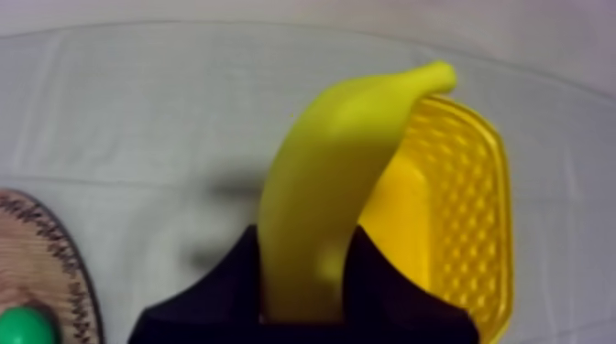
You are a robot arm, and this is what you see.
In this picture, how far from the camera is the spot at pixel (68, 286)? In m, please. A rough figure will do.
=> About 0.27 m.
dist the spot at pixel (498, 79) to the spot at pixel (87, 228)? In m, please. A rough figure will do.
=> About 0.52 m.
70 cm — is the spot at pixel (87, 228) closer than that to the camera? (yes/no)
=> Yes.
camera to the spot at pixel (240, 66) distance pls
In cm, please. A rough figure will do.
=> About 37 cm.
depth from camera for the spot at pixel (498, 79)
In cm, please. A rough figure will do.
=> About 42 cm.
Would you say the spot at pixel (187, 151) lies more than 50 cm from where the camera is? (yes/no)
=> No.
